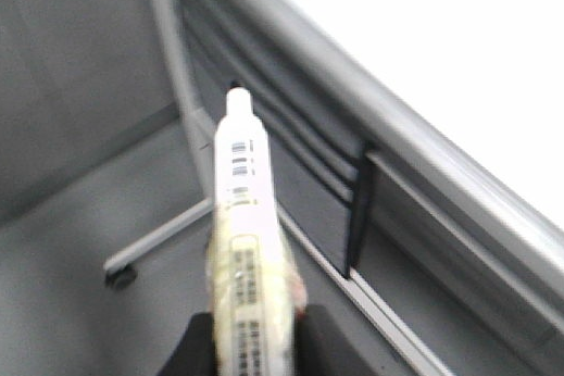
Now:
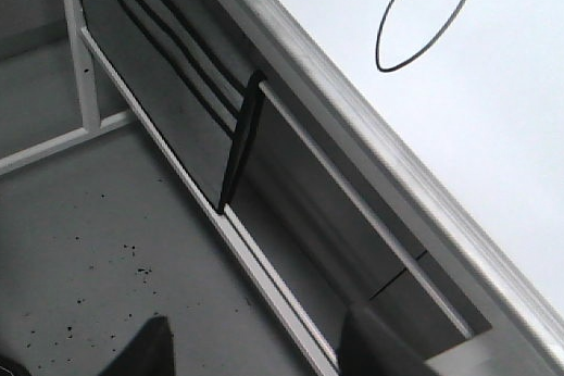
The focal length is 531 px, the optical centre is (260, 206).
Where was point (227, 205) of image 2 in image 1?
[353, 270]
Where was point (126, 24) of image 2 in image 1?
hidden
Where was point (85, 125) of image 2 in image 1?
[208, 196]
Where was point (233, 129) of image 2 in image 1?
[349, 199]
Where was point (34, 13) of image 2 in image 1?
[152, 102]
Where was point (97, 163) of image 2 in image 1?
hidden
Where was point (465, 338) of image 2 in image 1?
out of view
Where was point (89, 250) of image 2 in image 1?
hidden
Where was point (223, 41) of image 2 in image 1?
[327, 116]
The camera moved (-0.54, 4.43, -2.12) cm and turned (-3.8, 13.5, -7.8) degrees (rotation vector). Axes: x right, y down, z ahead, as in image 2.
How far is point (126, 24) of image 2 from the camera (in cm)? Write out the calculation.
Match in image 1: hidden, so can't triangulate
Estimated depth ~ 70.0 cm
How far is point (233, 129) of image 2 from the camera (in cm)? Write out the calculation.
Match in image 1: (349, 199)
Lens distortion: small
Corrected for the turn = (349, 199) rotated by (3.8, -13.5, 7.8) degrees = (226, 167)
Parallax in y = 167 - 129 = 38 px
Pixels from centre = 167 - 206 = -39 px
Depth = (focal length * move down - pixels from centre * move ahead) / parallax = (531 * 4.43 - (-39) * (-2.12)) / 38 = (2352.33 - 82.68) / 38 = 2269.65 / 38 = 59.7 cm
